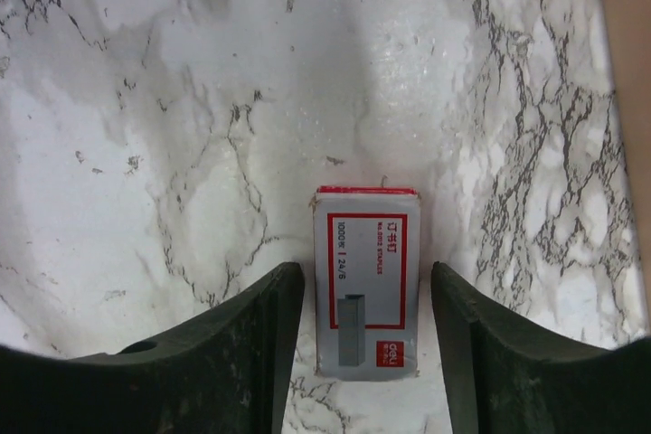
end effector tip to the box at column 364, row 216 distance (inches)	1.0
